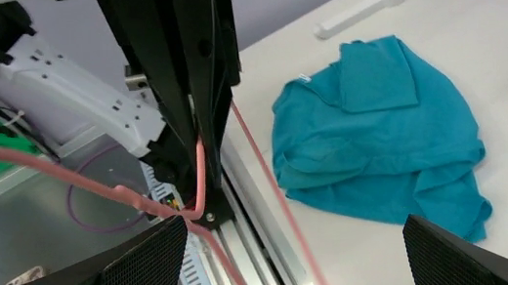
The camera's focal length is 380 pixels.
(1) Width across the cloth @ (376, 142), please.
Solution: 36.3 cm
